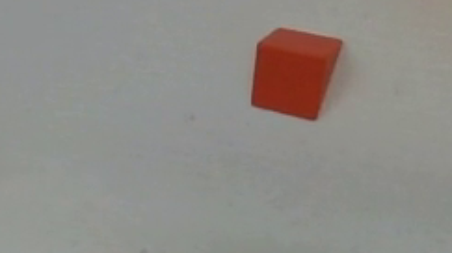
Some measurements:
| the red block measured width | 0.031 metres. |
